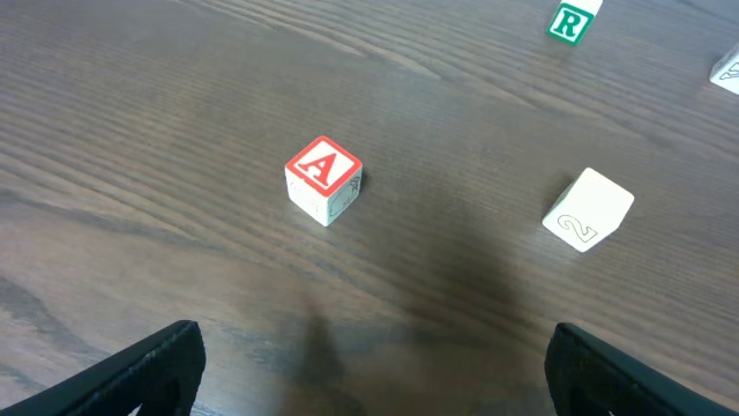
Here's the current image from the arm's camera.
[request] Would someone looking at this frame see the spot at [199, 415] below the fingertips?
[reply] Yes.
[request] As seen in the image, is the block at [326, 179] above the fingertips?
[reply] Yes.
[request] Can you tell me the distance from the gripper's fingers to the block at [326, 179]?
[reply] 11.0 cm.
